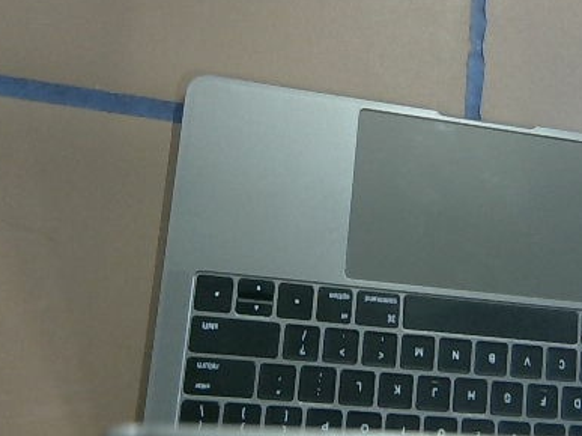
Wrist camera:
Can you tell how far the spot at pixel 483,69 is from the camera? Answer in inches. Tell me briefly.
Looking through the camera, the spot at pixel 483,69 is about 14.5 inches away.
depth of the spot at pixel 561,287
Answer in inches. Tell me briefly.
The spot at pixel 561,287 sits 13.9 inches from the camera.
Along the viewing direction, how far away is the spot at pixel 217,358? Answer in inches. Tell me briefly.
The z-distance from the camera to the spot at pixel 217,358 is 12.7 inches.
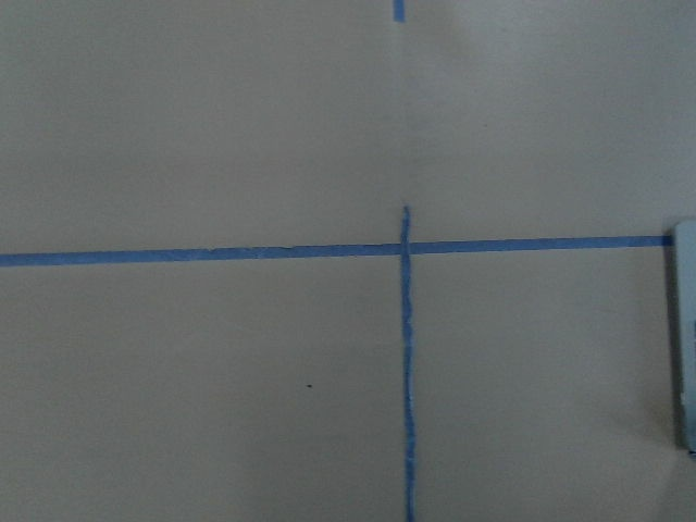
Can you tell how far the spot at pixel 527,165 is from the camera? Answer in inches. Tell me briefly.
Looking through the camera, the spot at pixel 527,165 is about 18.3 inches away.
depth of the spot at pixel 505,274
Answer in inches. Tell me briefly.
The spot at pixel 505,274 sits 17.9 inches from the camera.
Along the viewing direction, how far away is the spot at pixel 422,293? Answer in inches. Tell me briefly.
The z-distance from the camera to the spot at pixel 422,293 is 17.5 inches.
